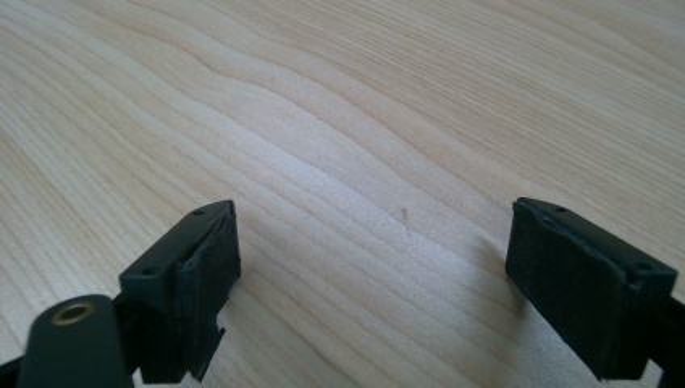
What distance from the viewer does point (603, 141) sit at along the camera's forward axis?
125mm

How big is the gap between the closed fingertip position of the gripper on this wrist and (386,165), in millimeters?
19

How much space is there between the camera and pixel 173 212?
11.1 cm

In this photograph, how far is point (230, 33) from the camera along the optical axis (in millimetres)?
153

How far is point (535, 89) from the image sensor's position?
13.8 centimetres

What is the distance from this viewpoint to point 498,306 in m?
0.097

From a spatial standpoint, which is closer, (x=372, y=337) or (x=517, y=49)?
(x=372, y=337)

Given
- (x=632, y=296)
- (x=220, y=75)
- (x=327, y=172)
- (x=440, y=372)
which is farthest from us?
(x=220, y=75)

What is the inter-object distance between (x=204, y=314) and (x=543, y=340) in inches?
3.38

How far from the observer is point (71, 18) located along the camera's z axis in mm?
158

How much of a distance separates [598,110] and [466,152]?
0.058 m

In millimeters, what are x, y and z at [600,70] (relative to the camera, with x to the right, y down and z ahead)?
(106, -51, 144)

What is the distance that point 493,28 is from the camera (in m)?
0.156

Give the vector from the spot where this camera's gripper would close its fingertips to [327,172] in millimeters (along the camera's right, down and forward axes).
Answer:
(-14, -14, 6)

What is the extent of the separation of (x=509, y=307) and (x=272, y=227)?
0.072m

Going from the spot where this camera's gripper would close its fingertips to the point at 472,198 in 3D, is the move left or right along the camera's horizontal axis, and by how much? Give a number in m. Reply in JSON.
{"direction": "right", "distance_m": 0.034}

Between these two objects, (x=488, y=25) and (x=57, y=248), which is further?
(x=488, y=25)

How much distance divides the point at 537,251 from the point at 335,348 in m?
0.055

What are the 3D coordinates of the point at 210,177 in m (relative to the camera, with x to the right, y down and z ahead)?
(-0.044, -0.006, 0.117)

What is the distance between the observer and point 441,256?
0.343 feet

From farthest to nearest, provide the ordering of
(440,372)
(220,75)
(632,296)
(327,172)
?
(220,75) > (327,172) > (440,372) > (632,296)

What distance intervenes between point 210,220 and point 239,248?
0.102 ft

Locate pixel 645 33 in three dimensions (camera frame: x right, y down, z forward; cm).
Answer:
(13.5, -7.1, 15.5)

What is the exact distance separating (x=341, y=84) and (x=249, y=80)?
0.120 ft

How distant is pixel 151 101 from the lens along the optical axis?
5.26 inches

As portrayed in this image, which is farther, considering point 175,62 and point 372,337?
point 175,62

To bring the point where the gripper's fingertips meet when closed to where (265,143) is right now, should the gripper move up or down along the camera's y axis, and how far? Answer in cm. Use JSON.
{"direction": "up", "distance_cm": 2.4}
